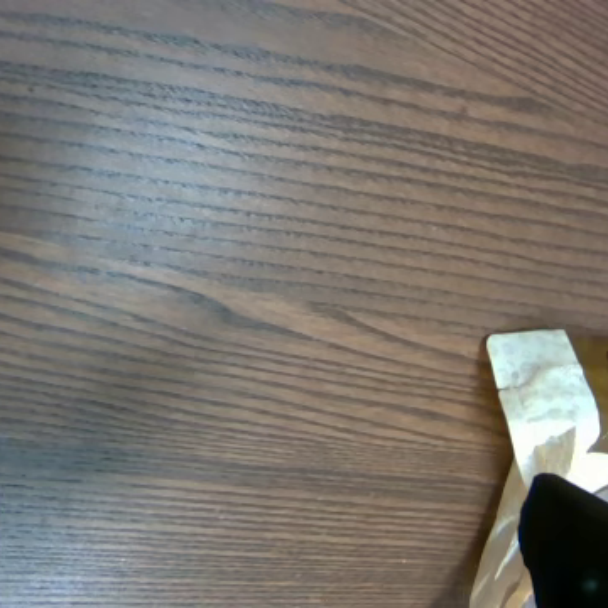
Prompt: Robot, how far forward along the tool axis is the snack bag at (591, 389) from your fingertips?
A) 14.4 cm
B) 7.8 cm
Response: A)

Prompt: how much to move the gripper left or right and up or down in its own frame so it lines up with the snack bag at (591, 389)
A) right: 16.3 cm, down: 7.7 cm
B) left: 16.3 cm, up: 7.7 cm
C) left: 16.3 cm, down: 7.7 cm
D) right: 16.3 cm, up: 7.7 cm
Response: A)

